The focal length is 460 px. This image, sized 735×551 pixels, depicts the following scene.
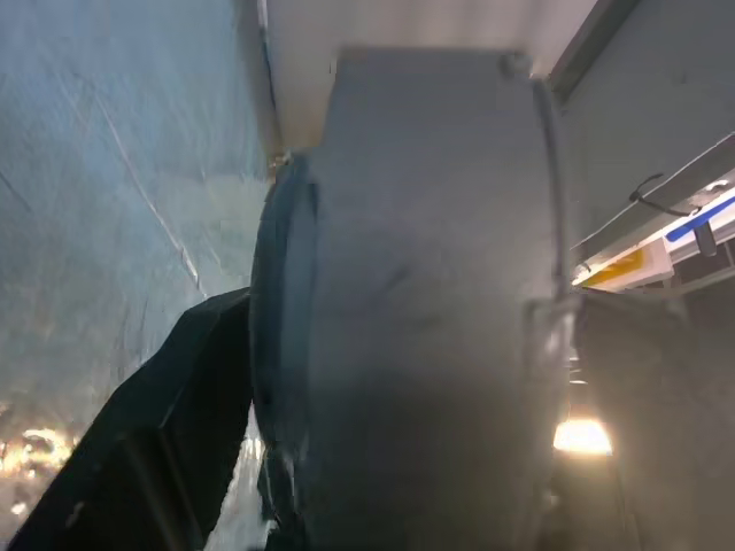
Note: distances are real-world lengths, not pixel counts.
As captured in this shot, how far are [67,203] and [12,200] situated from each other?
0.026m

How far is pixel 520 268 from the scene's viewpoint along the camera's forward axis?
6.0cm

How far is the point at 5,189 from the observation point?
0.110 m

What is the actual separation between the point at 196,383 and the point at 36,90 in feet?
0.363

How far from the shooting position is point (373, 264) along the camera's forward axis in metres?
0.060

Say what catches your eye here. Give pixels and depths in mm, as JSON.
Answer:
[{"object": "grey housing wall", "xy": [425, 323], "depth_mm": 60}]

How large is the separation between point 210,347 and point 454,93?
0.054 metres

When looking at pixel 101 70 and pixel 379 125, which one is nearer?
pixel 379 125

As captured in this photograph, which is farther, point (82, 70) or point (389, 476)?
point (82, 70)

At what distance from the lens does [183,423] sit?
2.45 inches

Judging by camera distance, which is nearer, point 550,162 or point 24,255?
point 550,162

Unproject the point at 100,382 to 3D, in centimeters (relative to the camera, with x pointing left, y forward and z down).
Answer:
(9.4, 15.7, 3.7)

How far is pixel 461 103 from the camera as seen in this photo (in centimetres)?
6.6

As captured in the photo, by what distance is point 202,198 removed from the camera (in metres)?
0.303

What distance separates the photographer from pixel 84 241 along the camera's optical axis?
14.9 centimetres

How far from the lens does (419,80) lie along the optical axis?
68 millimetres

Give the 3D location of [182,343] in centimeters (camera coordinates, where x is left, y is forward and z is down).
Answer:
(2.9, 7.1, 1.1)

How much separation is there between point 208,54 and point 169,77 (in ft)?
0.340
